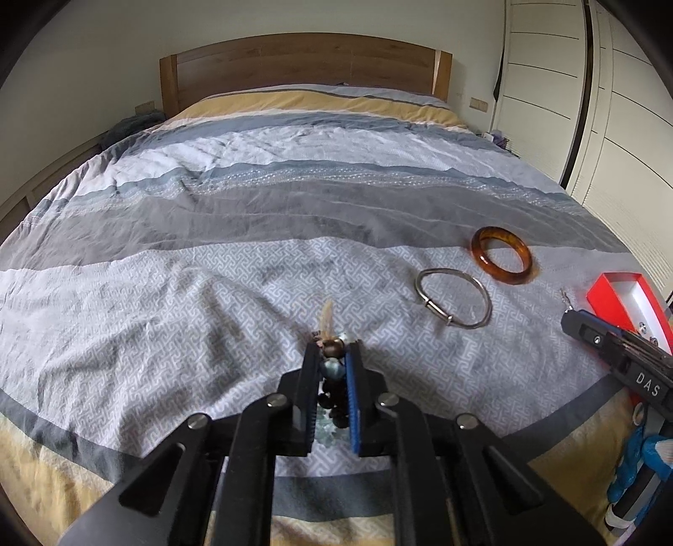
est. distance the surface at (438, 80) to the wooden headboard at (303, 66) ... 85.9 centimeters
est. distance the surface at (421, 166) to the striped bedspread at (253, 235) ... 35.7 centimeters
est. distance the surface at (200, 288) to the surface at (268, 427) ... 13.8 centimeters
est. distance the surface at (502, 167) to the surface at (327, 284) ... 68.7 centimeters
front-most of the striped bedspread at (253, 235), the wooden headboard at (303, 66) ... the striped bedspread
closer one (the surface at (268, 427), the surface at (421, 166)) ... the surface at (268, 427)
